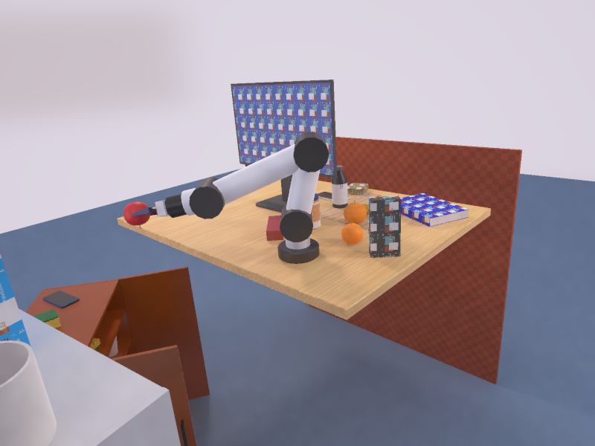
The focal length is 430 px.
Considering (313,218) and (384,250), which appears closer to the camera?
(384,250)

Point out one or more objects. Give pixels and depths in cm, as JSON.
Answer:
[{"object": "book", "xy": [431, 209], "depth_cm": 150.0}, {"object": "box", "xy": [357, 189], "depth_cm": 182.5}, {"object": "monitor", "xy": [282, 123], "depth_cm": 164.6}, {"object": "block", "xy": [274, 228], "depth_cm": 142.3}]

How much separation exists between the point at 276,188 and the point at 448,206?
0.814m

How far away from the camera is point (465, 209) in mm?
1484

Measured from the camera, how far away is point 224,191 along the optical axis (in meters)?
1.184

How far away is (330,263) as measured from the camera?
4.019 feet

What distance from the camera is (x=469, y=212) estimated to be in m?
1.535

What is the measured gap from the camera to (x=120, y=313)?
1.807 m

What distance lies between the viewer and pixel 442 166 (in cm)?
189.6

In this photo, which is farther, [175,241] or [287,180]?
[287,180]

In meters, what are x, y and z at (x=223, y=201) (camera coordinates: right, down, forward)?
(-0.202, -0.058, 1.178)

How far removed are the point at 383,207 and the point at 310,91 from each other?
1.825 ft

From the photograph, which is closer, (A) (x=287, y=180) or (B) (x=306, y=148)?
(B) (x=306, y=148)

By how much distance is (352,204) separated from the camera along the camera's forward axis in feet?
4.867

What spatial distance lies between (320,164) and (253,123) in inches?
27.88

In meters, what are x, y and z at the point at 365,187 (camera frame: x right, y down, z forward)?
(0.291, -0.151, 1.849)

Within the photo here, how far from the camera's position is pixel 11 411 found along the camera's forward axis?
324mm

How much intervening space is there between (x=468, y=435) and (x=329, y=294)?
117.8cm
